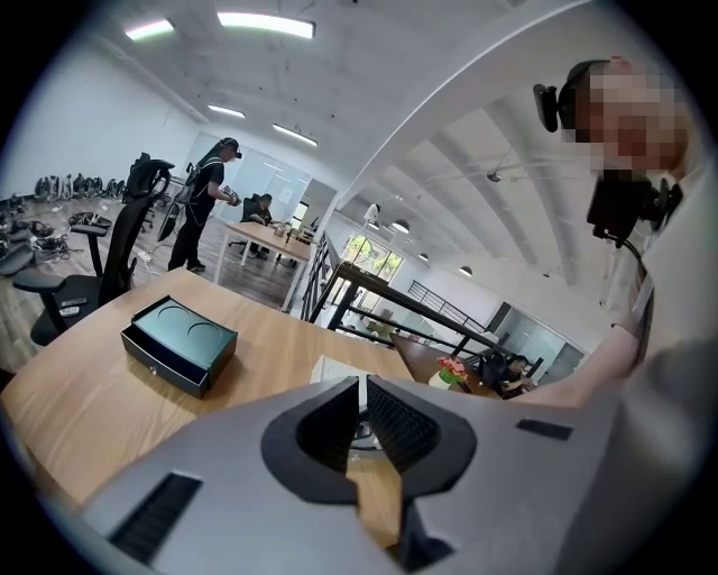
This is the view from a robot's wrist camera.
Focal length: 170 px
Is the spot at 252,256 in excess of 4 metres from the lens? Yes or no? No
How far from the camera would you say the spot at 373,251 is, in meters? 6.54
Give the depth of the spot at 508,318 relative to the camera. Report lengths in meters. 4.68
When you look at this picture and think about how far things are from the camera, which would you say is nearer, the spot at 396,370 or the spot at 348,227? spot at 396,370
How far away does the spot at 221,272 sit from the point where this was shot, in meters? 2.02
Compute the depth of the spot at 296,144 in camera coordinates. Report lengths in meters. 3.95
